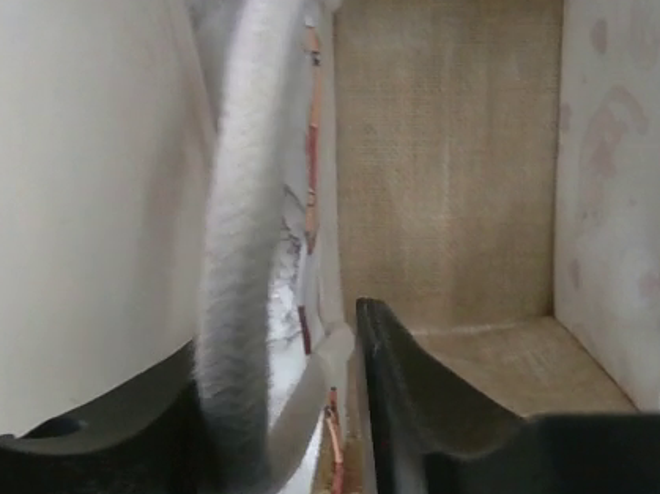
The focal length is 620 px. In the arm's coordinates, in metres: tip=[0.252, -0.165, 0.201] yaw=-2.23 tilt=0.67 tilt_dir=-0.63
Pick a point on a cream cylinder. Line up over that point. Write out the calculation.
Cream cylinder: pixel (21, 126)
Spot straight below the gripper: (329, 205)
Error right in the picture ≈ -0.052 m
Error up in the picture ≈ 0.046 m
Picture right, in the arm's axes = (cos(yaw), sin(yaw)) = (cos(-2.23), sin(-2.23)) = (-0.612, -0.790)
Picture up, in the arm's axes = (-sin(yaw), cos(yaw)) = (0.790, -0.612)
Move = error right × picture right + error up × picture up = -0.052 × (-0.612, -0.790) + 0.046 × (0.790, -0.612) = (0.068, 0.013) m
Target = tip + move = (0.252, -0.165) + (0.068, 0.013) = (0.320, -0.152) m
Distance to move = √(0.068² + 0.013²) = 0.069 m
Lined up before the move (within 0.02 m)? 0.069 ≥ 0.02, so no
